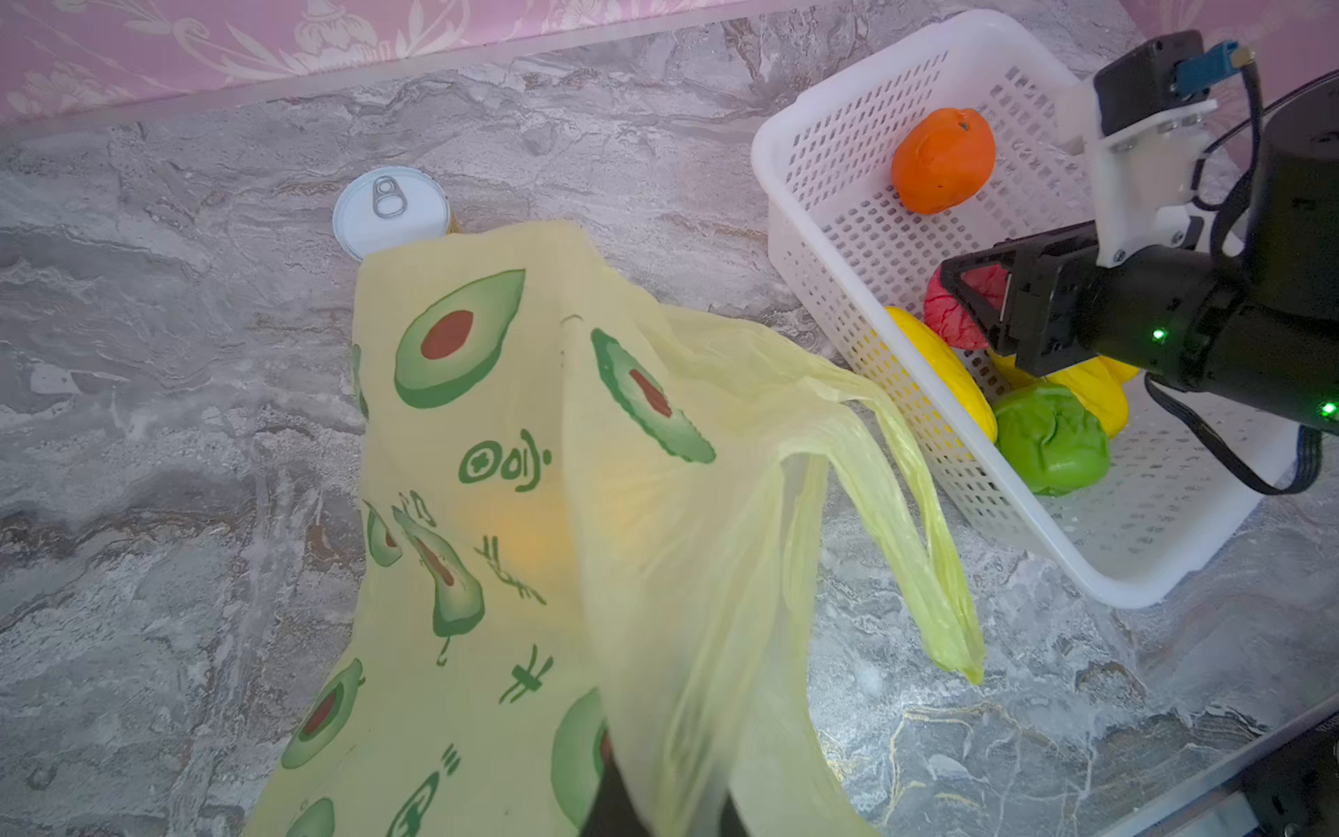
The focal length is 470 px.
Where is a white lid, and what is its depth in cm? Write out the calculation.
Location: (392, 207)
Edges: (333, 225), (443, 192)
Size in the image = sqrt((443 - 333)^2 + (225 - 192)^2) = 115 px
Physical size: about 7.5 cm
Depth = focal length * physical size / size in the image = 470 * 7.5 / 115 = 30.7 cm
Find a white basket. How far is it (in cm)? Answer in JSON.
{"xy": [983, 74], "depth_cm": 39.5}
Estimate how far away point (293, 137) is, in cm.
39.9
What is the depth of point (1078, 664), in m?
0.345
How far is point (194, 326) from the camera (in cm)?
34.7
